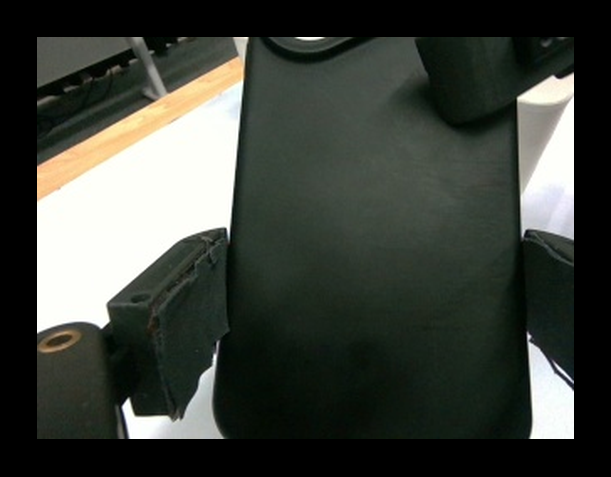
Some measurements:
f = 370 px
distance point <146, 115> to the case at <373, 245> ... 18.5 inches
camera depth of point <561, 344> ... 2.8 inches
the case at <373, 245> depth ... 3.5 inches
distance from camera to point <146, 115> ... 18.7 inches
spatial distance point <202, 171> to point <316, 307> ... 11.4 inches
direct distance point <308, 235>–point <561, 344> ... 2.4 inches
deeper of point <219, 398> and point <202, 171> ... Point <202, 171>
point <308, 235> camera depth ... 3.6 inches
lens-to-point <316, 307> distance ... 3.6 inches
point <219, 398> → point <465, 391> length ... 2.4 inches
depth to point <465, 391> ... 3.2 inches
